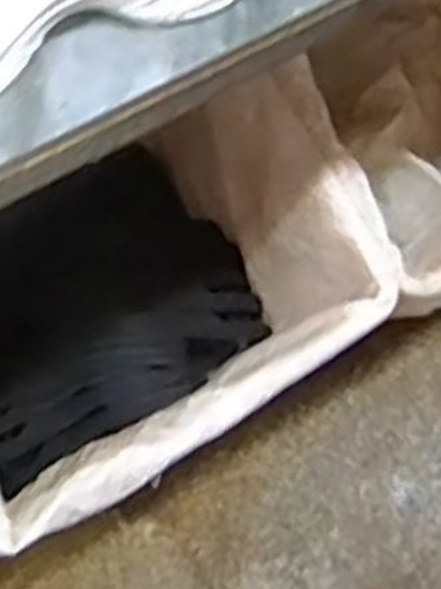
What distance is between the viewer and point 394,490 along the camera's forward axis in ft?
4.652

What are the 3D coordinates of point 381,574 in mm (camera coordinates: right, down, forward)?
(210, 369, 1370)

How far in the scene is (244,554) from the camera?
1.354 m

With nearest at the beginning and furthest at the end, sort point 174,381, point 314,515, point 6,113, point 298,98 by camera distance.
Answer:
point 6,113 < point 298,98 < point 174,381 < point 314,515

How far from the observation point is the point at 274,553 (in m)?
1.357

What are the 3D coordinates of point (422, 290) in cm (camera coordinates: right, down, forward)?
(19.1, -0.4, 99.7)

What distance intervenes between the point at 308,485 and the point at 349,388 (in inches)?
6.19

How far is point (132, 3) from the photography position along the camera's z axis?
496mm

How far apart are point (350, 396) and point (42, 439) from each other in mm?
541

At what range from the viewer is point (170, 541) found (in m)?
1.342

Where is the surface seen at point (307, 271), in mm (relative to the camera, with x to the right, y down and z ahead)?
(101, -26, 1216)

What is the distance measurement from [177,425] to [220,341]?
0.286m

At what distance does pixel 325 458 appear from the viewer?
1.416 m

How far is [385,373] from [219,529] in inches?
12.98

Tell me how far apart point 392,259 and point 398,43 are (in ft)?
1.670

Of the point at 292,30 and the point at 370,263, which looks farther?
the point at 370,263

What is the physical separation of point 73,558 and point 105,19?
3.110ft

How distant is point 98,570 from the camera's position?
4.307ft

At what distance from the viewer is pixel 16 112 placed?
19.05 inches

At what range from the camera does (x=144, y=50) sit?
501mm

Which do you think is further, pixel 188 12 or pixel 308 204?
pixel 308 204

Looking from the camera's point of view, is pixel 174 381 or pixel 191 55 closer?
pixel 191 55

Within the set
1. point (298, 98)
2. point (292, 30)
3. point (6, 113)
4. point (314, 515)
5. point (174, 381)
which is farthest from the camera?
point (314, 515)
